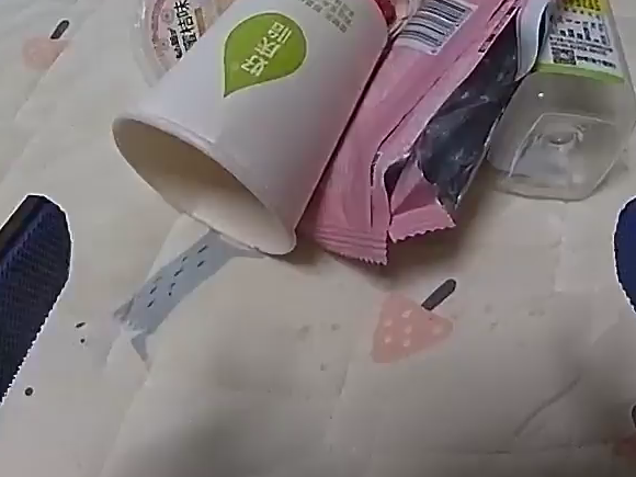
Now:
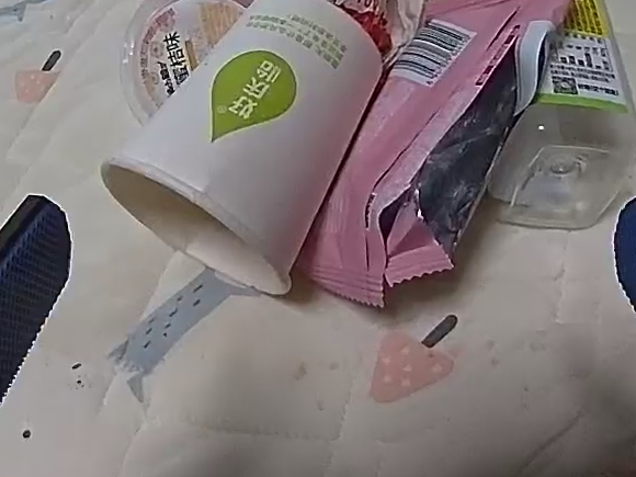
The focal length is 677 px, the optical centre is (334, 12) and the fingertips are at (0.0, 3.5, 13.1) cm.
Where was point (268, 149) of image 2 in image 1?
[278, 106]
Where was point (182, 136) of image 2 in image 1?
[194, 92]
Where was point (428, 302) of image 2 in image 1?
[428, 265]
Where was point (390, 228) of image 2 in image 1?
[394, 187]
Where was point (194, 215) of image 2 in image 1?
[202, 175]
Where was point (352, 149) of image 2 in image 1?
[357, 112]
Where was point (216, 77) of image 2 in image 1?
[228, 36]
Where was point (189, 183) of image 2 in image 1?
[201, 135]
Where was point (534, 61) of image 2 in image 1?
[534, 33]
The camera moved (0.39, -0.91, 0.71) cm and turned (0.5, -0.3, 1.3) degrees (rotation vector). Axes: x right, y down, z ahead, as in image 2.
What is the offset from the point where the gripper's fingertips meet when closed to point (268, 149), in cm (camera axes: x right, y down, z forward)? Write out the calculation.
Same point in image 1: (278, 106)
Lens distortion: small
Corrected for the turn = (278, 106) rotated by (-0.5, 0.3, -1.3) degrees = (284, 113)
Parallax in y = 113 − 149 = -36 px
Pixels from centre = 113 − 12 = 101 px
Depth = (focal length × move down − pixels from centre × move ahead) ÷ parallax = (677 × (-0.91) − 101 × 0.71) ÷ (-36) = (-616.07 − 71.71) ÷ (-36) = -687.78 ÷ (-36) = 19.1 cm
Right of the camera = (x − centre x) × depth ÷ focal length = (268 − 334) × 19.1 ÷ 677 = -1.9 cm
Down from the camera = (y − centre y) × depth ÷ focal length = (149 − 12) × 19.1 ÷ 677 = 3.9 cm
Offset = (right, down, depth) − fingertips = (-1.9, 3.9, 19.1) − (0.0, 3.5, 13.1) = (-1.9, 0.4, 6.0) cm
Between the fingers? no
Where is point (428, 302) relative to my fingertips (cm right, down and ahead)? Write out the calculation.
Same point in image 1: (428, 265)
Lens distortion: too large to triangulate
Estimated depth ≈ 21.2 cm
Right of the camera ≈ 3.1 cm
Down from the camera ≈ 9.8 cm
Offset = (right, down, depth) − fingertips = (3.1, 9.8, 21.2) − (0.0, 3.5, 13.1) = (3.1, 6.3, 8.1) cm
Between the fingers? no
